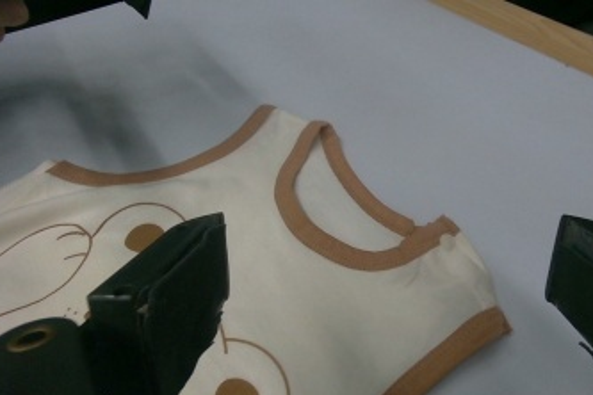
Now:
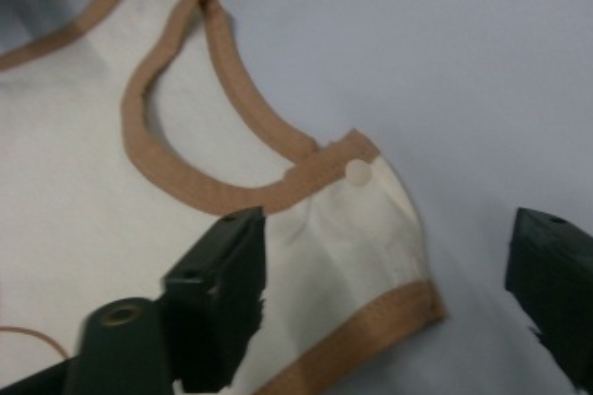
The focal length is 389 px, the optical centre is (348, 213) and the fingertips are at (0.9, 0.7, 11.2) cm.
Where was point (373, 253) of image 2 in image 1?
[466, 290]
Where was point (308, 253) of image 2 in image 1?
[422, 292]
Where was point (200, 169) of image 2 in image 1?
[339, 239]
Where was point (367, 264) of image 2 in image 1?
[463, 297]
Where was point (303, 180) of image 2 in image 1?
[414, 247]
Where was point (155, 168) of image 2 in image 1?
[310, 238]
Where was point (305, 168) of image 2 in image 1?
[413, 239]
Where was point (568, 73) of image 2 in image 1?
[572, 177]
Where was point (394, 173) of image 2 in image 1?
[469, 243]
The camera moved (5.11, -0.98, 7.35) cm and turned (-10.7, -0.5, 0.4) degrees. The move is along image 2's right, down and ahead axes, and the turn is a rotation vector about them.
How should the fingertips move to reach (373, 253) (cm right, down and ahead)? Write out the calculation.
In image 1: (466, 290)
Lens distortion: small
With the camera's turn undone = (466, 290) rotated by (10.7, 0.5, -0.4) degrees = (468, 216)
Disparity in x = 468 − 373 = 95 px
Pixels from centre = 468 − 348 = 120 px
Depth = (focal length × move right − pixels from centre × move ahead) / disparity = (389 × 5.11 − 120 × 7.35) / 95 = (1987.79 − 882) / 95 = 1105.79 / 95 = 11.6 cm
Right of the camera = (x − centre x) × depth / focal length = (373 − 348) × 11.6 / 389 = 0.7 cm
Down from the camera = (y − centre y) × depth / focal length = (253 − 213) × 11.6 / 389 = 1.2 cm
Offset = (right, down, depth) − fingertips = (0.7, 1.2, 11.6) − (0.9, 0.7, 11.2) = (-0.2, 0.5, 0.4) cm
Between the fingers? yes
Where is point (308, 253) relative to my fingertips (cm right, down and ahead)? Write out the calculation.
In image 1: (422, 292)
Lens distortion: small
With the camera's turn undone = (422, 292) rotated by (10.7, 0.5, -0.4) degrees = (424, 218)
Disparity in x = 424 − 308 = 116 px
Pixels from centre = 424 − 348 = 76 px
Depth = (focal length × move right − pixels from centre × move ahead) / disparity = (389 × 5.11 − 76 × 7.35) / 116 = (1987.79 − 558.6) / 116 = 1429.19 / 116 = 12.3 cm
Right of the camera = (x − centre x) × depth / focal length = (308 − 348) × 12.3 / 389 = -1.3 cm
Down from the camera = (y − centre y) × depth / focal length = (253 − 213) × 12.3 / 389 = 1.3 cm
Offset = (right, down, depth) − fingertips = (-1.3, 1.3, 12.3) − (0.9, 0.7, 11.2) = (-2.2, 0.6, 1.1) cm
Between the fingers? maybe
